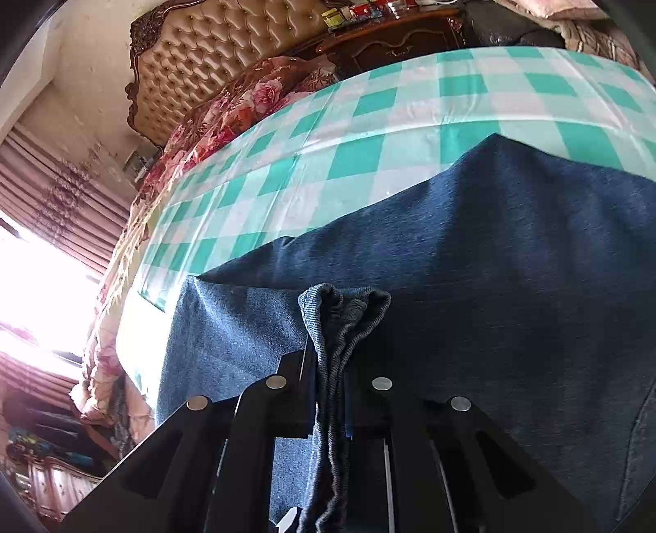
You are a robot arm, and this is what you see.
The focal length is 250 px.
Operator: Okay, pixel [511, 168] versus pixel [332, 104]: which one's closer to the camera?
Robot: pixel [511, 168]
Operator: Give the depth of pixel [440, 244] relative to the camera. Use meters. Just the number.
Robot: 0.127
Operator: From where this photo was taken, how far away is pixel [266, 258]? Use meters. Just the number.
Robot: 0.212
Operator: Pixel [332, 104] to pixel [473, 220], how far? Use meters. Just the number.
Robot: 0.313
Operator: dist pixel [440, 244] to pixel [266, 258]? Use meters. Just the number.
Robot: 0.142
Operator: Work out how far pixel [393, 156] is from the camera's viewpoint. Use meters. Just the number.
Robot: 0.203
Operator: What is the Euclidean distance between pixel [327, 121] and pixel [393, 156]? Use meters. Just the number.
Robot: 0.150
